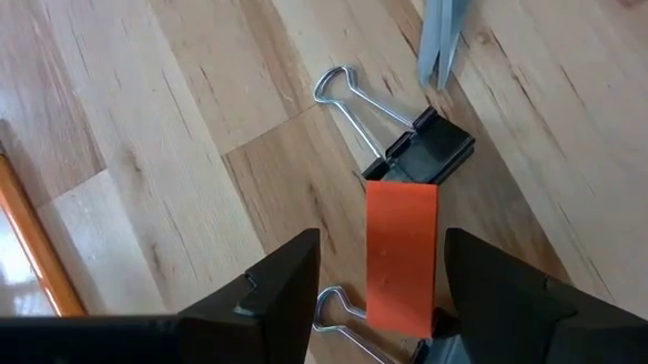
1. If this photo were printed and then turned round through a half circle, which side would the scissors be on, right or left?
left
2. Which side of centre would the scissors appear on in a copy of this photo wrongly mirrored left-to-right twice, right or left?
right
